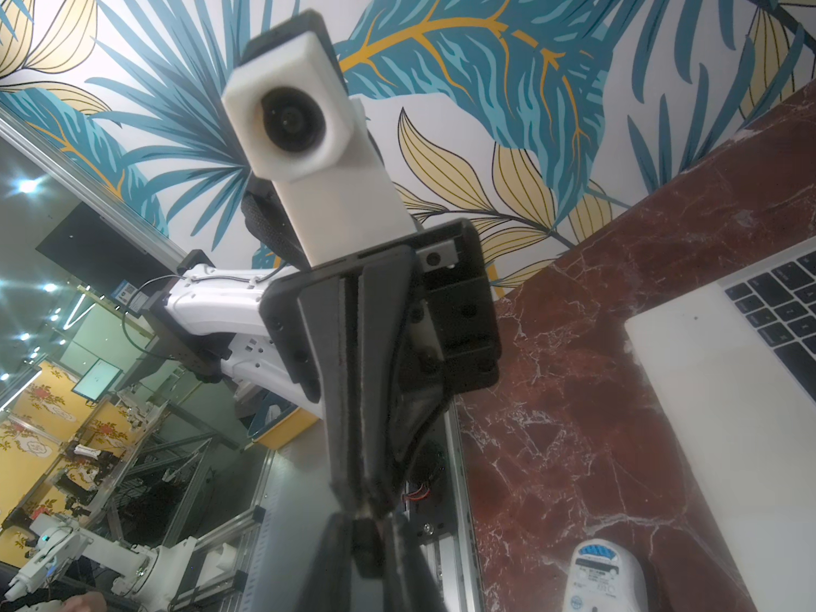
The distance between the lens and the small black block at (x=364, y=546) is three inches.
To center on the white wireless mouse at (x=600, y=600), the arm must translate right.
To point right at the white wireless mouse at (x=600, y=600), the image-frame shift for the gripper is down.
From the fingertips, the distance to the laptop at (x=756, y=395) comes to sixteen inches.
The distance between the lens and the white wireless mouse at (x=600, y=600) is twelve inches.
